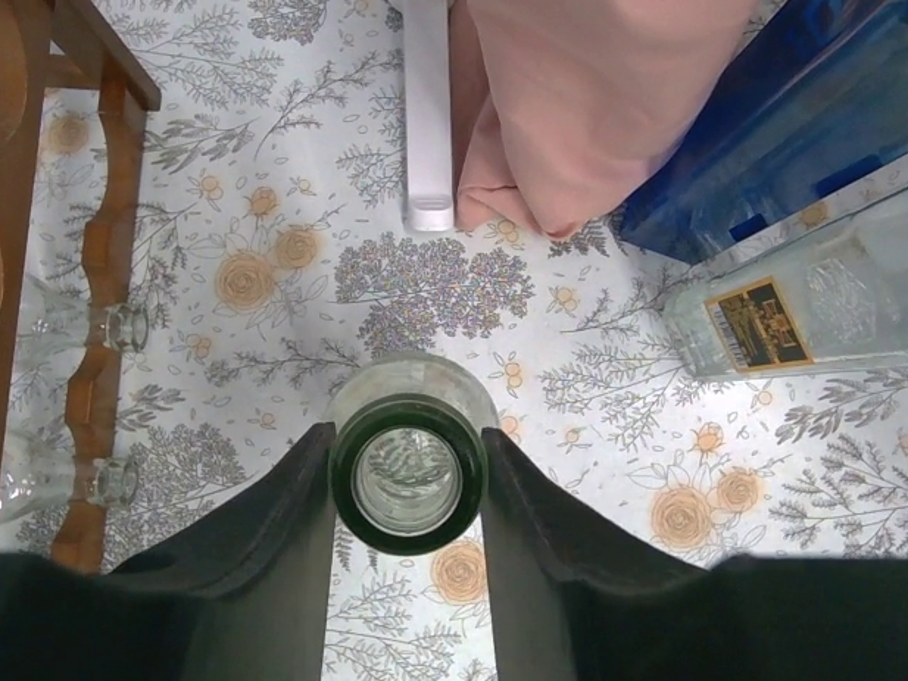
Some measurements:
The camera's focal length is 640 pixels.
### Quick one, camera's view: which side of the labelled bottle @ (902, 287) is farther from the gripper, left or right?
Right

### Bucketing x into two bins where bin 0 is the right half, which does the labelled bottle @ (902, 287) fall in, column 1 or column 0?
Column 0

